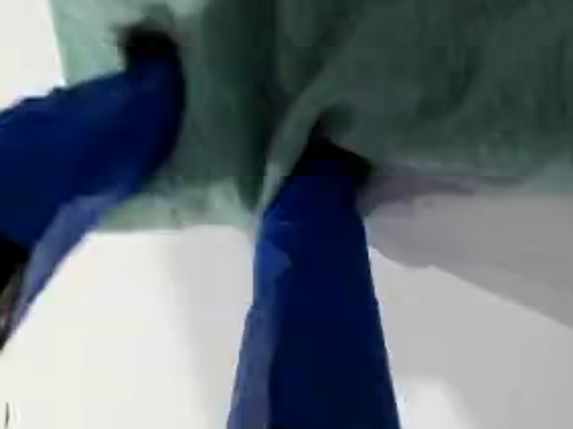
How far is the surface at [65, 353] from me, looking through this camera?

0.236 m.

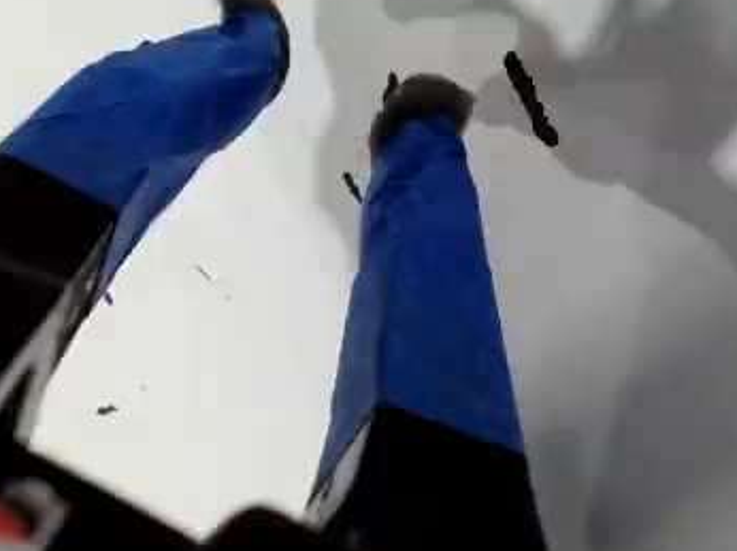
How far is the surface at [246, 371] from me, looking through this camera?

0.236 m.

